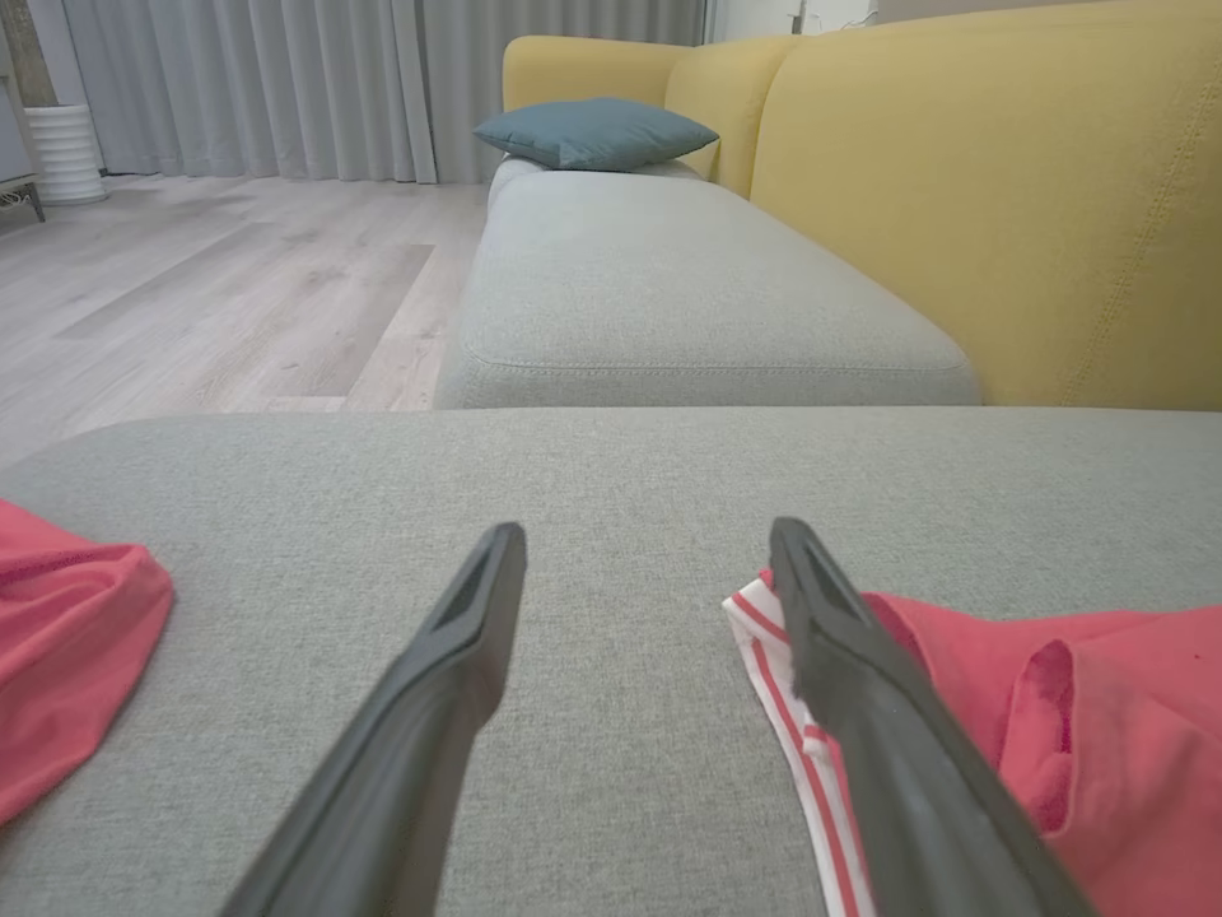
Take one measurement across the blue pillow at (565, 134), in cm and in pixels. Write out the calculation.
Physical span ≈ 65.0 cm
Edge pixels: (475, 134), (716, 134)
Apparent span = 716 - 475 = 241 px
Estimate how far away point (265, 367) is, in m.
1.289
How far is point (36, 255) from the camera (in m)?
1.860
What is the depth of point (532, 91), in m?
2.454
